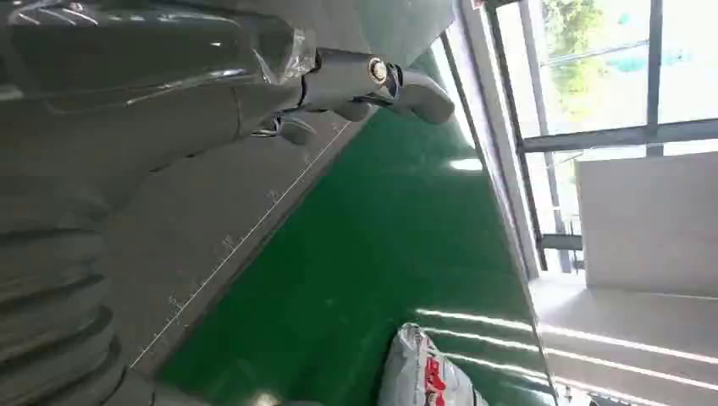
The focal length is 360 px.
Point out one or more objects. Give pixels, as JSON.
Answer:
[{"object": "parcel", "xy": [422, 372]}]

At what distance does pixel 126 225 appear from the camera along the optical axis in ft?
0.607
